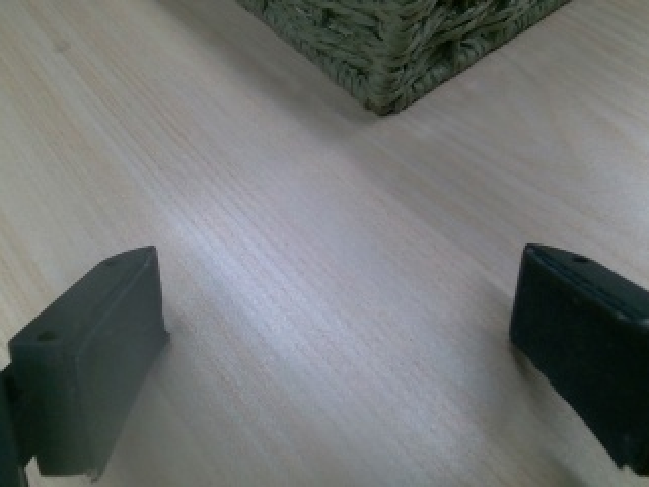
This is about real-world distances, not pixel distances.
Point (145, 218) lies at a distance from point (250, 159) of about 0.03 metres.
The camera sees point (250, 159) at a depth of 0.13 metres.
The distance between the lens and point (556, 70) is 0.15 metres.
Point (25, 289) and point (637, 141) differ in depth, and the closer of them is point (25, 289).
